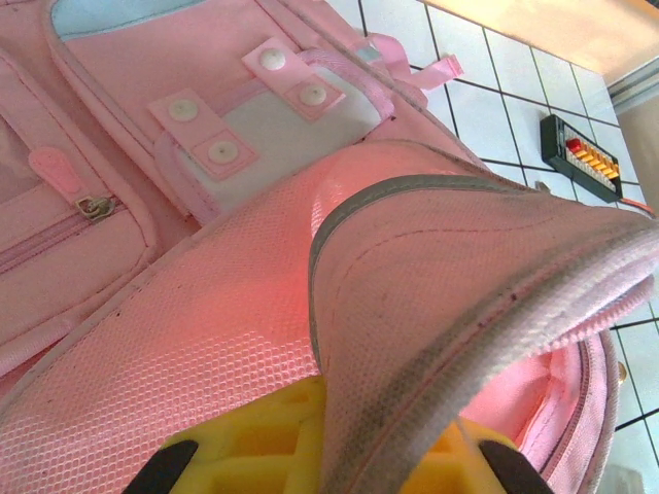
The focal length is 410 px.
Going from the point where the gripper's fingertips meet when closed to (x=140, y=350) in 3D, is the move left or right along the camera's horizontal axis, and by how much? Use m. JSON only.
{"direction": "left", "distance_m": 0.077}

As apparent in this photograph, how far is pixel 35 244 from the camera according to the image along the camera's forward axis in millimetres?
196

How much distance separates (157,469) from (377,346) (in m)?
0.037

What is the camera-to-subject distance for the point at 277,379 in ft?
0.534

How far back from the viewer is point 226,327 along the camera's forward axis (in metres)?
0.171

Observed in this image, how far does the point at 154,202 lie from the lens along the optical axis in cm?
22.9

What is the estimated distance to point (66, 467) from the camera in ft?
0.463

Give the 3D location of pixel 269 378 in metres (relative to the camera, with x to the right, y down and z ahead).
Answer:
(-0.023, 0.051, 0.163)

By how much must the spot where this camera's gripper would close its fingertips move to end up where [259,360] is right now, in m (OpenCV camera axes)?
(-0.029, 0.011, 0.072)

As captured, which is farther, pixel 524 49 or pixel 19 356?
pixel 524 49

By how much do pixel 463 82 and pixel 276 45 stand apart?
276 mm

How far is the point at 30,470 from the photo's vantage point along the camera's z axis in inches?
5.46

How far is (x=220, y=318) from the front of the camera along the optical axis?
0.173m

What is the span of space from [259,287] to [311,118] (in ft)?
0.426

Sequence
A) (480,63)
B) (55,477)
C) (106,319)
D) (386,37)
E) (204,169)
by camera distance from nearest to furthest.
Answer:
(55,477) → (106,319) → (204,169) → (386,37) → (480,63)

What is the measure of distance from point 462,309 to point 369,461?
2.5cm

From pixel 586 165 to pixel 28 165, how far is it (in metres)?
0.584

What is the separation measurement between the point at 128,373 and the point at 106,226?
0.089 meters

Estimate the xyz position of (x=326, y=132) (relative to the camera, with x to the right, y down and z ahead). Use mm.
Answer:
(0, -75, 260)

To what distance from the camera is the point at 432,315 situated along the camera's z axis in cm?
6.4

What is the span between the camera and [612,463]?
406 mm

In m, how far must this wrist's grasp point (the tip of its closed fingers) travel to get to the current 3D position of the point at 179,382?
0.090

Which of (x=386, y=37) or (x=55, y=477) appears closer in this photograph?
(x=55, y=477)

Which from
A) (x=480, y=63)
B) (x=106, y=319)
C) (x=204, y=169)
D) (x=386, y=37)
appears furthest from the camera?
(x=480, y=63)

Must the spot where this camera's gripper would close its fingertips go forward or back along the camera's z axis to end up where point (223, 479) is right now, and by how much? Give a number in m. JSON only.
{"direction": "back", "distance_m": 0.036}

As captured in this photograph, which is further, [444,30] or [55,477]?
[444,30]

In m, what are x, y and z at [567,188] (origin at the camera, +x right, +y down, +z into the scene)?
(0.306, -0.077, 0.515)
